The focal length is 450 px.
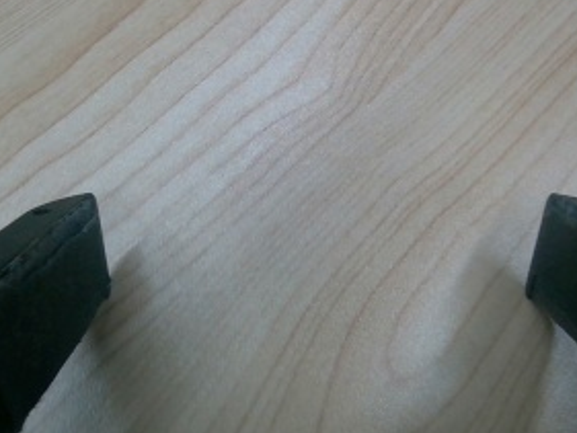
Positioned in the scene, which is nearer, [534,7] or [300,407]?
[300,407]

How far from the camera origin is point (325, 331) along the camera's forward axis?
3.82 inches

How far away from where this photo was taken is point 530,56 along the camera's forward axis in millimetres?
129

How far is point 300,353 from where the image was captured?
9.4 centimetres

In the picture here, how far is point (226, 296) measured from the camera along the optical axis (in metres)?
0.100

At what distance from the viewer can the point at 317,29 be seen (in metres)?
0.132

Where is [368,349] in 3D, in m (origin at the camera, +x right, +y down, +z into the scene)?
(0.017, 0.029, 0.095)

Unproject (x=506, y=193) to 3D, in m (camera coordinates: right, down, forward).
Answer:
(0.054, -0.006, 0.111)

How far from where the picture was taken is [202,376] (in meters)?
0.093

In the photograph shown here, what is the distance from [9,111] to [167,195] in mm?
52

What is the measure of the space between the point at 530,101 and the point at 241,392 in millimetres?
107

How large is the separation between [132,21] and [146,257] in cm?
7.3

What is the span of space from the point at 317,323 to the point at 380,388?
1.9 cm

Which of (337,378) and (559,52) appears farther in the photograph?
(559,52)

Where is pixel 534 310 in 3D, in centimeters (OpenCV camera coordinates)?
(5.4, 2.1, 9.8)

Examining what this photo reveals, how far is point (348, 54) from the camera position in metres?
0.129

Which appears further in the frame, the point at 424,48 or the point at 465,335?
the point at 424,48

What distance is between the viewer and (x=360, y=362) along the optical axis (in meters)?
0.094

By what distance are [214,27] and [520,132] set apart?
0.091 metres

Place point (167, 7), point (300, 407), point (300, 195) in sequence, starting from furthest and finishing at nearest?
point (167, 7) > point (300, 195) > point (300, 407)

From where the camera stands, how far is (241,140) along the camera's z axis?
11.7 centimetres

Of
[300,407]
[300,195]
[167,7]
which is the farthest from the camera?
[167,7]
